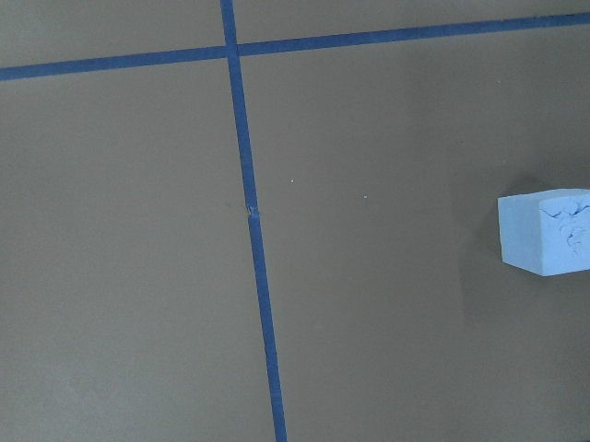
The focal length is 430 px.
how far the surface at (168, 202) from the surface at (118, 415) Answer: It comes to 19.3 centimetres.
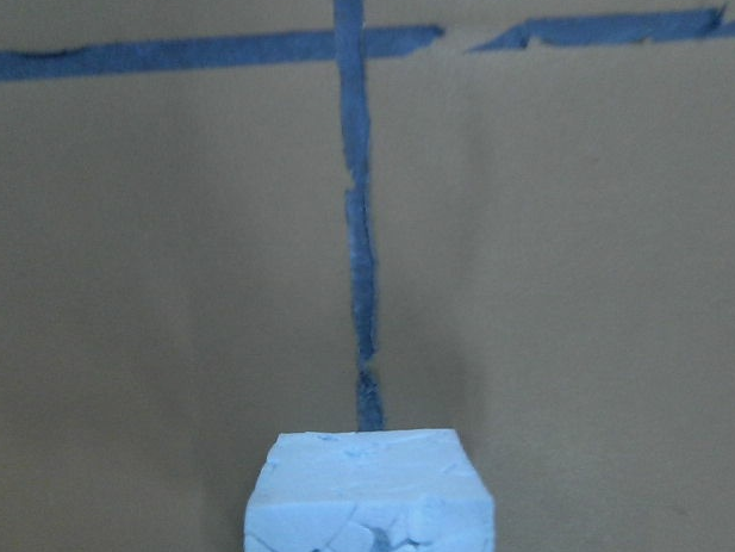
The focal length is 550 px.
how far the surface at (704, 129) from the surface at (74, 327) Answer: It comes to 22.9 centimetres.
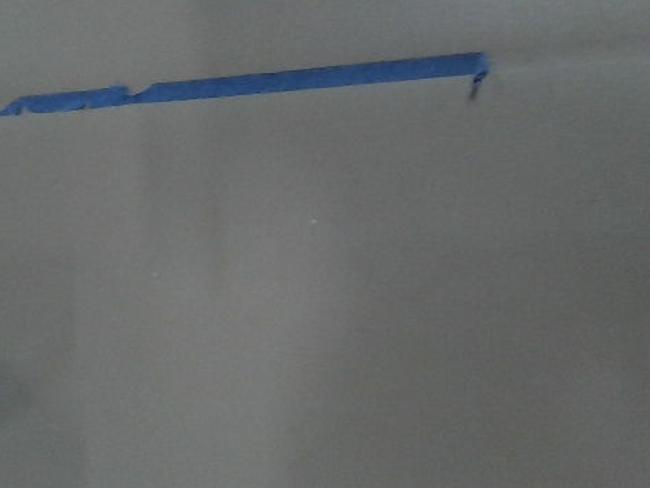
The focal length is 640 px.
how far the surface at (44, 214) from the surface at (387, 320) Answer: It comes to 19.4 centimetres.
